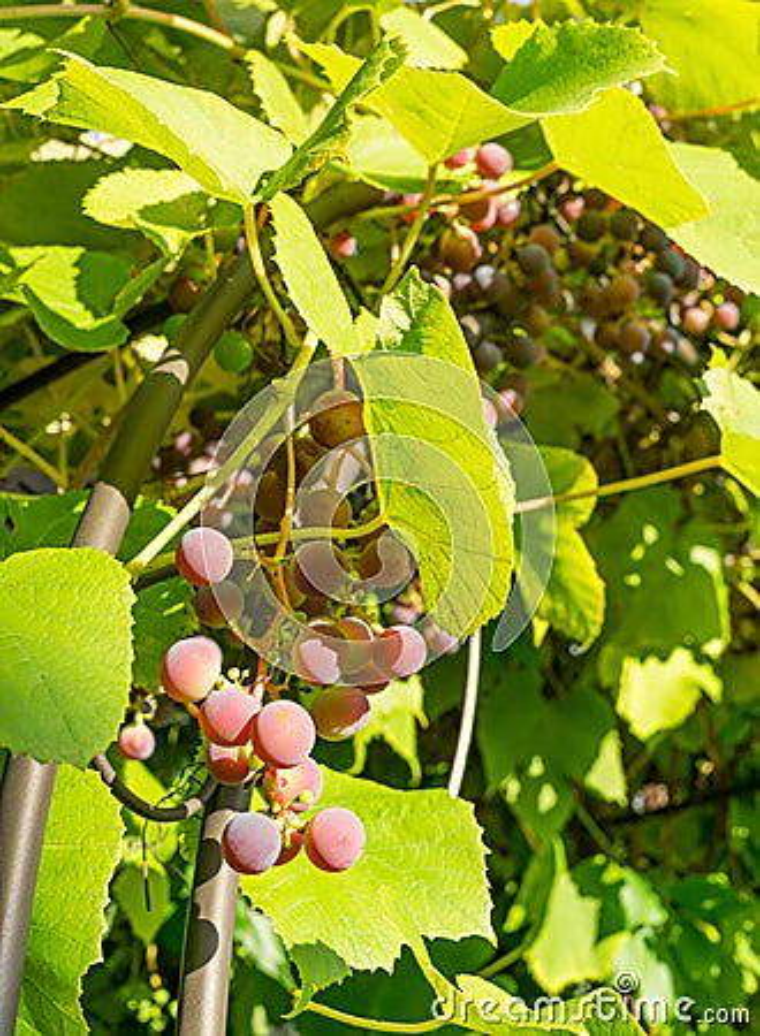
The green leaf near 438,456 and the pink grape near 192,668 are 0.08 m apart.
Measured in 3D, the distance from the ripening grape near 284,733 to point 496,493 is 0.08 m.
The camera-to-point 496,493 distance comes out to 0.57 m.
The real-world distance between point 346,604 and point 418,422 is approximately 0.07 m.
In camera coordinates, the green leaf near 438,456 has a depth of 0.58 m.
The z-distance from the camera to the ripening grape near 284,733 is 0.57 m.
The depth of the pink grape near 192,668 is 0.59 m.
